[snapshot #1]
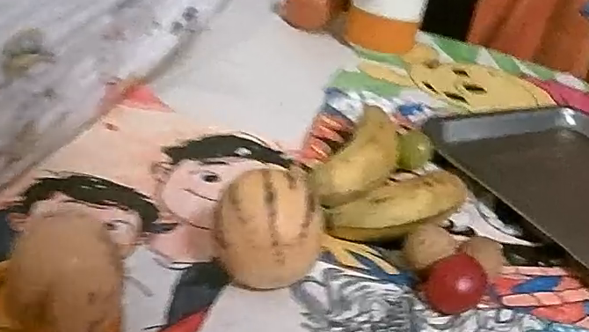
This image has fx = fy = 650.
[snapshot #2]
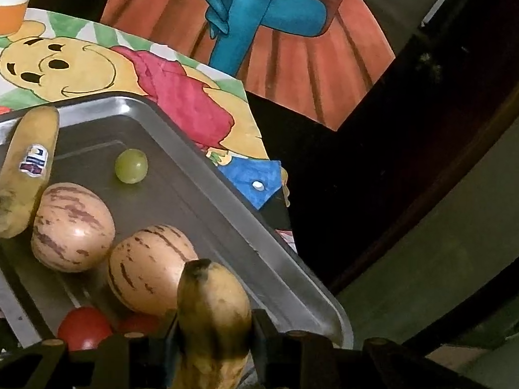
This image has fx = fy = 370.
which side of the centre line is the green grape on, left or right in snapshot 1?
Right
